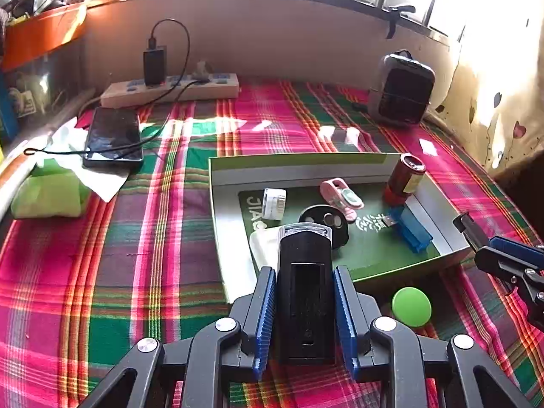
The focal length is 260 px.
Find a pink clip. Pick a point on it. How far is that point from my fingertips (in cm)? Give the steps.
Where the fingertips would meet: at (301, 274), depth ~ 13.1 cm
Pink clip: at (340, 196), depth ~ 25.3 cm
Ahead = object depth - fingertip depth = 25.3 - 13.1 = 12.2 cm
Right of the fingertips ~ 3.8 cm
Down from the fingertips ~ -4.5 cm
Total distance = sqrt(ahead**2 + right**2 + down**2) = sqrt(12.2**2 + 3.8**2 + (-4.5)**2) = 13.5 cm
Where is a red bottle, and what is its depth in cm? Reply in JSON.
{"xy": [404, 179], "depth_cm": 25.8}
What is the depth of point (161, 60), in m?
0.353
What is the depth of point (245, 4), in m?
0.408
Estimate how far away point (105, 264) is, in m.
0.170
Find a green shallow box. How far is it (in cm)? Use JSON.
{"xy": [302, 162], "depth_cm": 26.9}
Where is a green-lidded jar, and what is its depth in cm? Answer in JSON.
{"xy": [411, 305], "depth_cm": 16.8}
